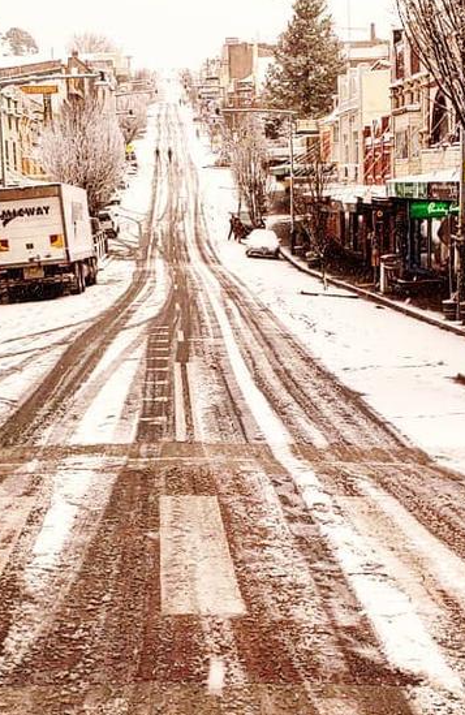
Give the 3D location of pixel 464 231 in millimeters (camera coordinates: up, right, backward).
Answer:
(2904, 5305, -21973)

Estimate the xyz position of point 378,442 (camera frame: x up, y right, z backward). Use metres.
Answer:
(-0.94, 1.65, -11.14)

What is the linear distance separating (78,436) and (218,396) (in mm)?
2864

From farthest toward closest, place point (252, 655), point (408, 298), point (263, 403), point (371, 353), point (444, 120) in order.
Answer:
1. point (444, 120)
2. point (408, 298)
3. point (371, 353)
4. point (263, 403)
5. point (252, 655)

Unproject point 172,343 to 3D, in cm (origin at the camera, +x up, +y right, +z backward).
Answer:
(29, -119, -1901)

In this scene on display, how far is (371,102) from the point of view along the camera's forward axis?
153 feet

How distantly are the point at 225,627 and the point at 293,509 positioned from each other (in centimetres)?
249

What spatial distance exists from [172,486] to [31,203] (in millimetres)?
20174

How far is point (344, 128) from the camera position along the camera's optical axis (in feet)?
174

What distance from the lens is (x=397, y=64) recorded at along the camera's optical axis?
39.9 metres

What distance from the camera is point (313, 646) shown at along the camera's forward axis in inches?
230

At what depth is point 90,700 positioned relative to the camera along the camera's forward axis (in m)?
5.24

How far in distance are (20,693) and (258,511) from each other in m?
3.45

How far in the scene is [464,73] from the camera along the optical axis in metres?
12.6

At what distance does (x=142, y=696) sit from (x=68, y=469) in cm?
478

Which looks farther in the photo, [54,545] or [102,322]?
[102,322]

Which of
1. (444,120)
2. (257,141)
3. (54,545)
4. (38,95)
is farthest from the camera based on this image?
(38,95)

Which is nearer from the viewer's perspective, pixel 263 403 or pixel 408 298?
pixel 263 403

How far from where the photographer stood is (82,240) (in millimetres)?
31298

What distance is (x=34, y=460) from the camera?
10.3m

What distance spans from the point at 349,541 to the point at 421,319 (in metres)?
15.8

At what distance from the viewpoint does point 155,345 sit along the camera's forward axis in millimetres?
18672

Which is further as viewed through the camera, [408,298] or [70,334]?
[408,298]
